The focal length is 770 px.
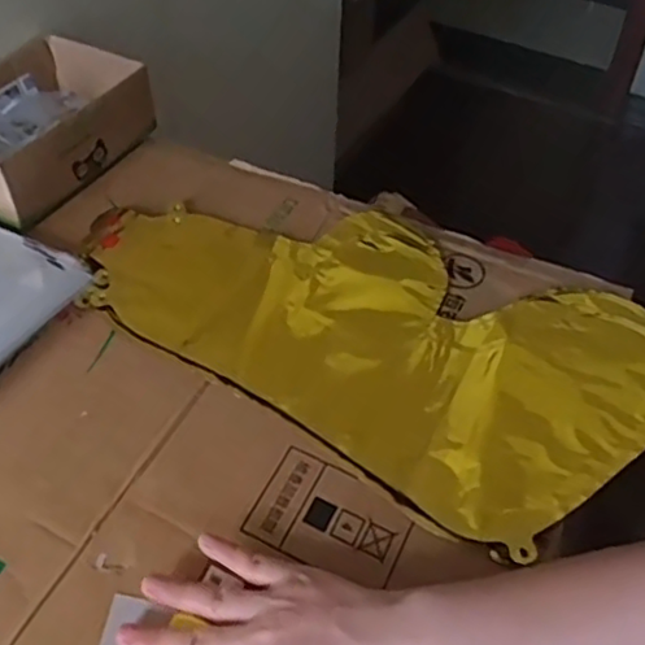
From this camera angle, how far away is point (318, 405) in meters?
0.53

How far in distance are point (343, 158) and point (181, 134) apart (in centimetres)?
77.6

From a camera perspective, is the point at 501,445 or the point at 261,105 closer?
the point at 501,445

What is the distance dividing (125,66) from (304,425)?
41.0 cm

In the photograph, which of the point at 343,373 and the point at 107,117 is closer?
the point at 343,373

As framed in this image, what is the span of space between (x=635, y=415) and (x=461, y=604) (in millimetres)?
216

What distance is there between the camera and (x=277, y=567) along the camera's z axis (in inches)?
17.42

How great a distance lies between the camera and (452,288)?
0.62m

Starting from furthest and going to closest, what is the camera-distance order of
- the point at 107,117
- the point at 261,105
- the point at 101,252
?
the point at 261,105 → the point at 107,117 → the point at 101,252

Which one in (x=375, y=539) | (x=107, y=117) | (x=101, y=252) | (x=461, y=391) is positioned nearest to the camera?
(x=375, y=539)

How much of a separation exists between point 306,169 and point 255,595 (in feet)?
3.75

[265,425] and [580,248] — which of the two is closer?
[265,425]

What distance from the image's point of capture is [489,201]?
2.11 meters

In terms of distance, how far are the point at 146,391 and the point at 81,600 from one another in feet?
0.47

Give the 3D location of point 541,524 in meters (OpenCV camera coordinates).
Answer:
(0.132, 0.121, 0.486)

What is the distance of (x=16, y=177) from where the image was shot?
1.992ft

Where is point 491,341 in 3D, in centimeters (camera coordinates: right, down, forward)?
(12.4, 1.3, 58.1)

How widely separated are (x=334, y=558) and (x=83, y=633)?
14.5 cm

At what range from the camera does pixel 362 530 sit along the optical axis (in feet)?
1.58

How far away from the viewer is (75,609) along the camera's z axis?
445mm

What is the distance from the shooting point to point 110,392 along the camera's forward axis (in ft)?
1.77

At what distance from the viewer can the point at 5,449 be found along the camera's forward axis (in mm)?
505

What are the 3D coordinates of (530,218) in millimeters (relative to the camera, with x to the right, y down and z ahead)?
(573, -290, 2141)
